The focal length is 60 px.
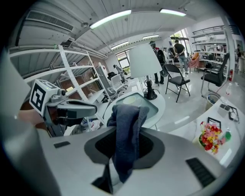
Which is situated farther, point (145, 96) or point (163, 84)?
point (163, 84)

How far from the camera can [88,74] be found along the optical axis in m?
2.085

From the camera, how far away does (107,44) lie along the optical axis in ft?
8.795

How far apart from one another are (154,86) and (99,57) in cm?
408.5

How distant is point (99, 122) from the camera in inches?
44.63

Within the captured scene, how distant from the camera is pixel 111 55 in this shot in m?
4.244

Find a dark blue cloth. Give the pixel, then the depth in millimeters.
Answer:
(126,130), 78 millimeters

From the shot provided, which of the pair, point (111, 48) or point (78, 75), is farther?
point (111, 48)

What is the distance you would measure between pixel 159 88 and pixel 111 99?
1.855 m

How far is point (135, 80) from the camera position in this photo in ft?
12.298

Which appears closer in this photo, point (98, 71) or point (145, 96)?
point (145, 96)

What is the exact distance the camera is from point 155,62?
10.18 inches

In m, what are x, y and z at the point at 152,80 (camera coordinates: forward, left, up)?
(2.531, -1.355, 0.797)

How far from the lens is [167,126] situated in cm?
72.8

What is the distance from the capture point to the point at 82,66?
1.128 m

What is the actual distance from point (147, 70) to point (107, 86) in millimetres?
2541

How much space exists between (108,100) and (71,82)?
1.304 metres

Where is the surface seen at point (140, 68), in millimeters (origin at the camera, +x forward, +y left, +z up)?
(284, -87, 155)
